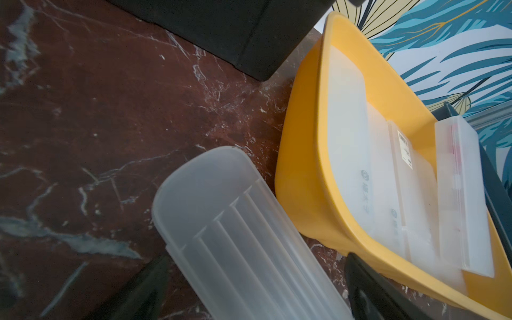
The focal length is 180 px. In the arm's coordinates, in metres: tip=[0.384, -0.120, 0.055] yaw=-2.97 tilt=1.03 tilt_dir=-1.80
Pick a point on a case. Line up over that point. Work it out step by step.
Case: at (238, 230)
Going straight down, the gripper lands at: (227, 258)
Gap right in the image ~ 0.007 m
Gap up in the image ~ 0.017 m
Image right, in the arm's axes = (cos(yaw), sin(yaw)) = (cos(-2.97), sin(-2.97)) = (-0.985, -0.171)
Image up, in the arm's axes = (-sin(yaw), cos(yaw)) = (0.171, -0.985)
Move = gap right * image right + gap up * image up = 0.007 * (-0.985, -0.171) + 0.017 * (0.171, -0.985) = (-0.004, -0.018) m
Goal = tip + move = (0.384, -0.120) + (-0.004, -0.018) = (0.380, -0.138) m
Length of the move = sqrt((-0.004)**2 + (-0.018)**2) = 0.018 m
Lined up before the move (within 0.02 m)? 0.018 < 0.02, so yes
